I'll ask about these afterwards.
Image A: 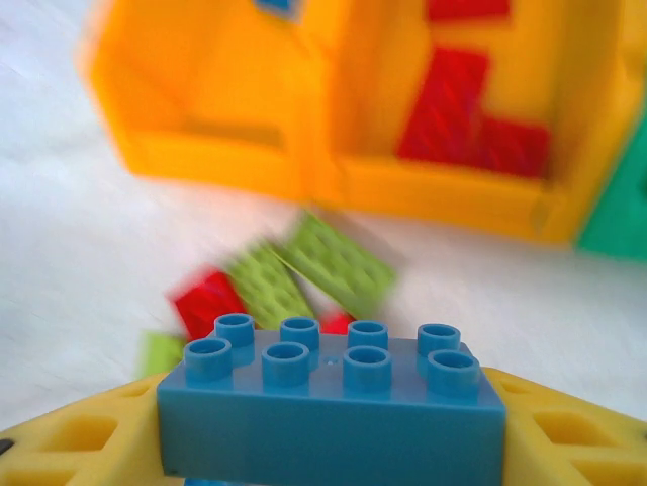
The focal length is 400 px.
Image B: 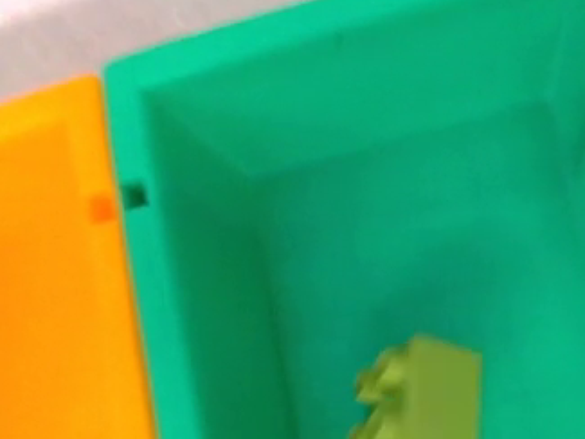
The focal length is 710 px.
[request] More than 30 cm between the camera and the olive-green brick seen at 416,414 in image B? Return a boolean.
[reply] false
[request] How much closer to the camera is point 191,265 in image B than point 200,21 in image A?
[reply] 9.1 cm
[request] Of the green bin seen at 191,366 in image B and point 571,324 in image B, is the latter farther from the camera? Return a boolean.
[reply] true
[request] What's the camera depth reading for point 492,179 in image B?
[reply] 21.7 cm
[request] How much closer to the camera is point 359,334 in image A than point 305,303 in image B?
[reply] 13.7 cm
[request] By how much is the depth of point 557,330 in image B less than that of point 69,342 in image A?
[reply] 6.2 cm
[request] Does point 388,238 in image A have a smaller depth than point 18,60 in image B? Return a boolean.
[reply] true
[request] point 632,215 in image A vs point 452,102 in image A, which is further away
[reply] point 452,102 in image A
